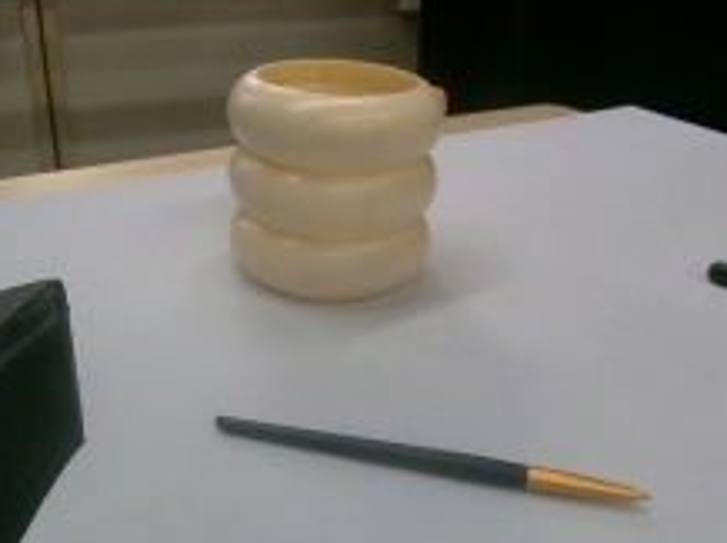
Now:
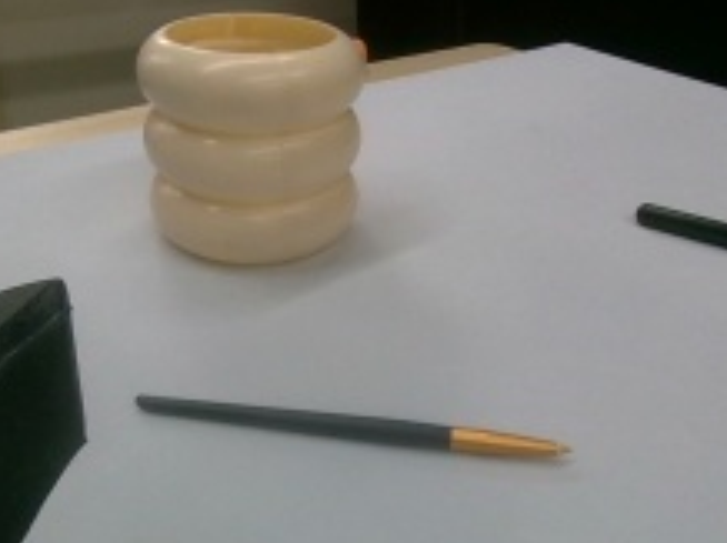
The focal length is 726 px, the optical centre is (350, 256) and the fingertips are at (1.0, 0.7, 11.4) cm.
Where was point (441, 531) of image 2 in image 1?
out of view
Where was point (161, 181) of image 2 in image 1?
[242, 215]
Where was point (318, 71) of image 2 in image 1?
[402, 114]
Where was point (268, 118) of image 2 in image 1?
[351, 156]
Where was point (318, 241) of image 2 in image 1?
[391, 280]
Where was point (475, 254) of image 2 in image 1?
[546, 302]
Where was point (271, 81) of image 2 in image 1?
[357, 121]
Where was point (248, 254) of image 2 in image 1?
[323, 289]
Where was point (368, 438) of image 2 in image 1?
[444, 472]
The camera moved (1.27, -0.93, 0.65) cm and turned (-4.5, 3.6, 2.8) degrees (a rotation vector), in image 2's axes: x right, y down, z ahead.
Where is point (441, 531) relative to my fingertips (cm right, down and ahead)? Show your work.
Same point in image 1: out of view, so can't triangulate
Depth: about 21.5 cm
Right of the camera = (x - centre x) * depth / focal length = (441 - 350) * 21.5 / 726 = 2.7 cm
Down from the camera = (y - centre y) * depth / focal length = (531 - 256) * 21.5 / 726 = 8.1 cm
From the fingertips = (right, down, depth) - fingertips = (2.7, 8.1, 21.5) - (1.0, 0.7, 11.4) = (1.7, 7.4, 10.1) cm
Is that point where the fingertips would close? no
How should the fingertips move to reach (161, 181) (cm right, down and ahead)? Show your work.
Same point in image 1: (242, 215)
Lens distortion: small
With the camera's turn undone = (242, 215) rotated by (4.5, -3.6, -2.8) degrees = (191, 163)
Shift in x = 191 - 161 = 30 px
Pixels from centre = 191 - 350 = -159 px
Depth = (focal length * move right - pixels from centre * move ahead) / shift = (726 * 1.27 - (-159) * 0.65) / 30 = (922.02 - (-103.35)) / 30 = 1025.37 / 30 = 34.2 cm
Right of the camera = (x - centre x) * depth / focal length = (161 - 350) * 34.2 / 726 = -8.9 cm
Down from the camera = (y - centre y) * depth / focal length = (181 - 256) * 34.2 / 726 = -3.5 cm
From the fingertips = (right, down, depth) - fingertips = (-8.9, -3.5, 34.2) - (1.0, 0.7, 11.4) = (-9.9, -4.2, 22.8) cm
Is that point where the fingertips would close? no
